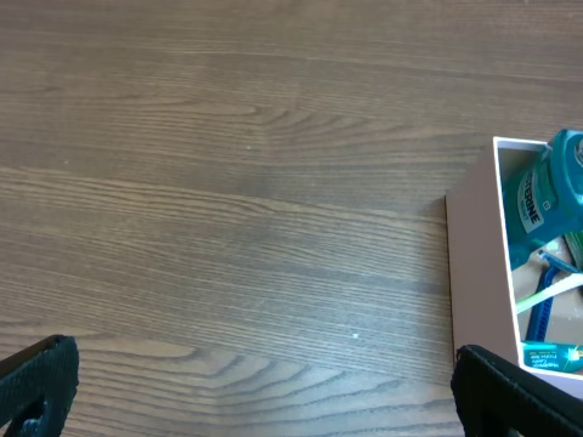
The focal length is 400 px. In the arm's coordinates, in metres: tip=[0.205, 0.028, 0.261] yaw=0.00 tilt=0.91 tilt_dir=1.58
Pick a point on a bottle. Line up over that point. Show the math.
Bottle: pixel (558, 193)
Where the gripper would land: (263, 395)
Gap right in the picture ≈ 0.210 m
Gap up in the picture ≈ 0.129 m
Picture right, in the arm's axes = (cos(yaw), sin(yaw)) = (cos(0.00), sin(0.00)) = (1.000, 0.000)
Picture up, in the arm's axes = (-sin(yaw), cos(yaw)) = (0.000, 1.000)
Move = gap right × picture right + gap up × picture up = 0.210 × (1.000, 0.000) + 0.129 × (0.000, 1.000) = (0.210, 0.129) m
Target = tip + move = (0.205, 0.028) + (0.210, 0.129) = (0.415, 0.157) m
Distance to move = √(0.210² + 0.129²) = 0.246 m
Lined up before the move (within 0.02 m)? 0.246 ≥ 0.02, so no
